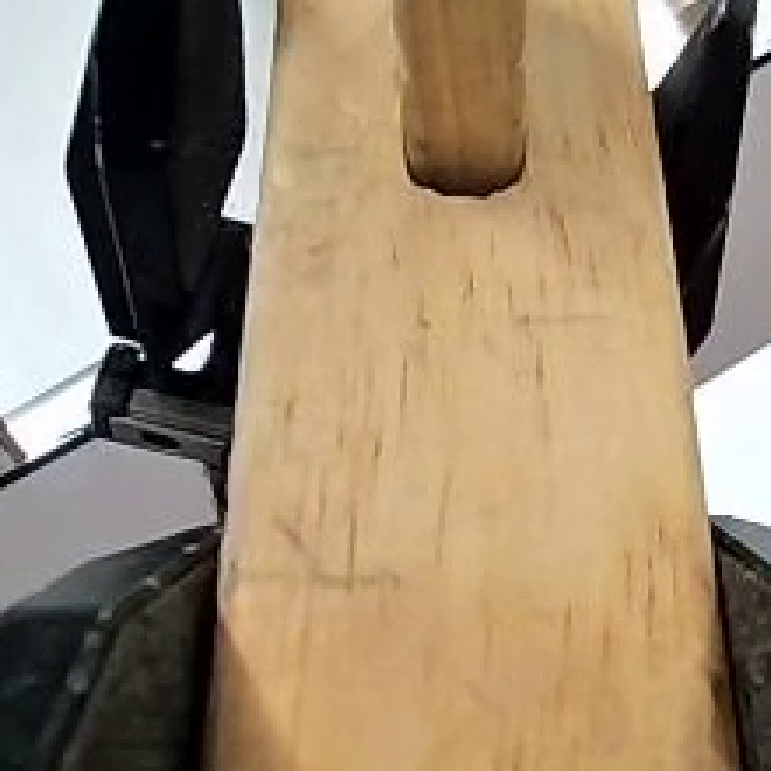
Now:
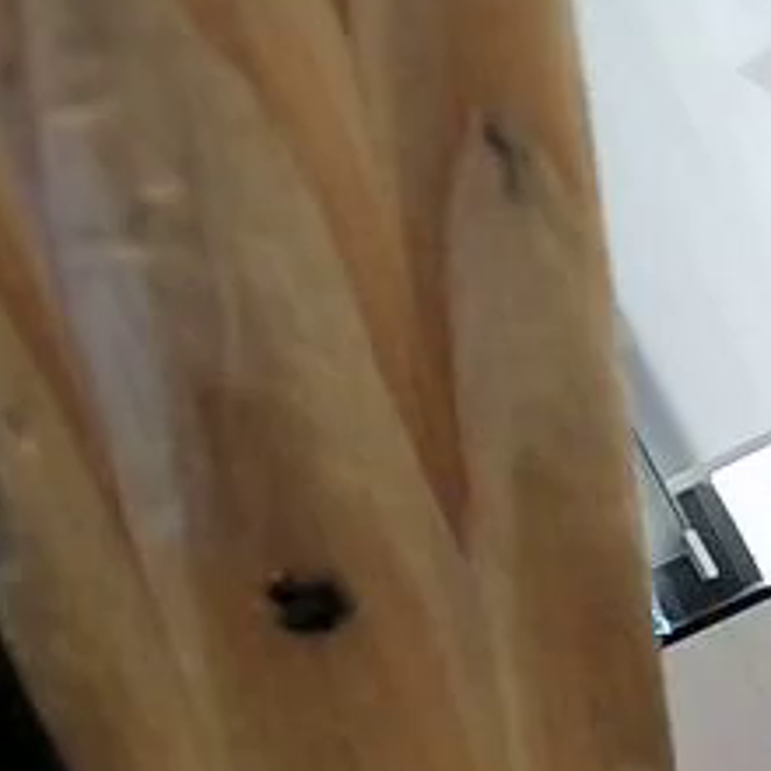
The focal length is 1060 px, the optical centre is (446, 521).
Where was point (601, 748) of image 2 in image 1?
moved
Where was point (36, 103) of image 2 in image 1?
out of view
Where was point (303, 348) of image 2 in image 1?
out of view
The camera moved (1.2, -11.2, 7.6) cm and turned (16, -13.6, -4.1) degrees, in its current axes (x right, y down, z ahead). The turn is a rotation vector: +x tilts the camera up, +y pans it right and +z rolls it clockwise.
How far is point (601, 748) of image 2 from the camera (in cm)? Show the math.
Same point in image 1: it moved, so can't triangulate
Depth by eye ≈ 7.1 cm
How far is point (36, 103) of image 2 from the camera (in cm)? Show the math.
Same point in image 1: out of view, so can't triangulate
Depth by eye ≈ 5.8 cm
